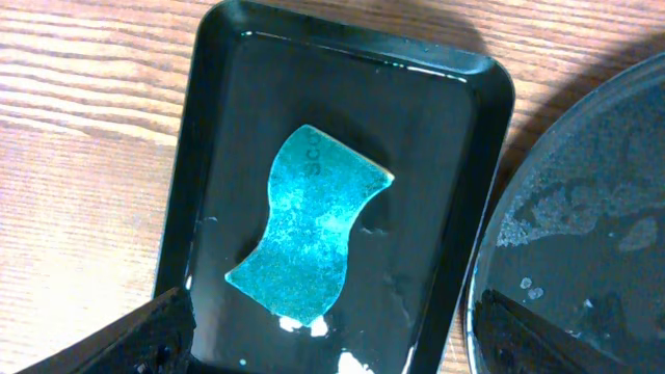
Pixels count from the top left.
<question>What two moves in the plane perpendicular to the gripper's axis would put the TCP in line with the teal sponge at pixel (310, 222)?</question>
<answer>Left: 1.5cm / down: 4.1cm.</answer>
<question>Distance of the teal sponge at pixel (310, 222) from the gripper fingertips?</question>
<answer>11.8cm.</answer>
